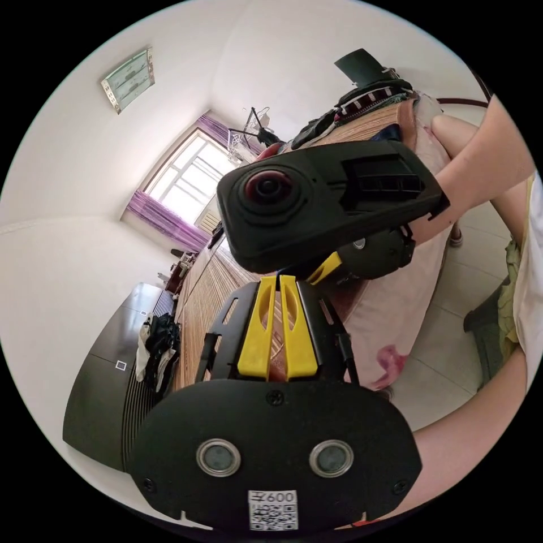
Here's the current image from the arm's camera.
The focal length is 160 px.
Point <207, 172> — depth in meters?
Approximately 4.18 meters.
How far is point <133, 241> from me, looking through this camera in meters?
Approximately 3.06 meters.
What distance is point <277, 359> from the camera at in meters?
Approximately 0.33 meters.
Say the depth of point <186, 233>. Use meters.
Approximately 4.27 meters.
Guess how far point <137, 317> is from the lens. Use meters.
Approximately 1.47 meters.
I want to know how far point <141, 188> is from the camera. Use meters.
Approximately 3.30 meters.
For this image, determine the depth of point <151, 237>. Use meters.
Approximately 3.91 meters.
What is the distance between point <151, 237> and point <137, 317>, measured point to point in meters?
Approximately 3.58 meters.
